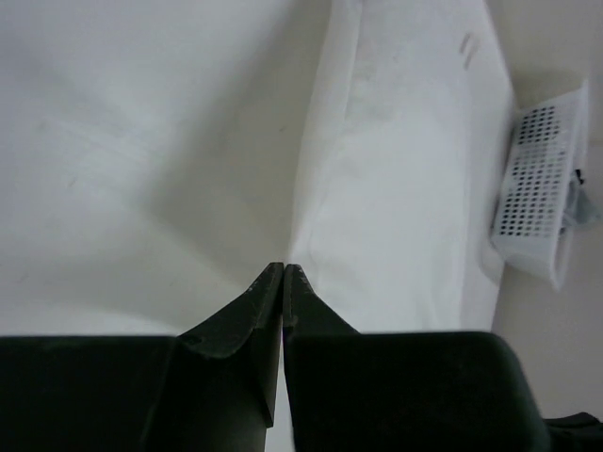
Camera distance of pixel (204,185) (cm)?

22

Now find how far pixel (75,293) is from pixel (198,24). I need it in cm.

15

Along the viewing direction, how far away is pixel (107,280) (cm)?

18

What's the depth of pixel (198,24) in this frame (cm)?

20

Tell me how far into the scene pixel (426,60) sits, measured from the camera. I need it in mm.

397

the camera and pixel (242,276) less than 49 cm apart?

Yes.

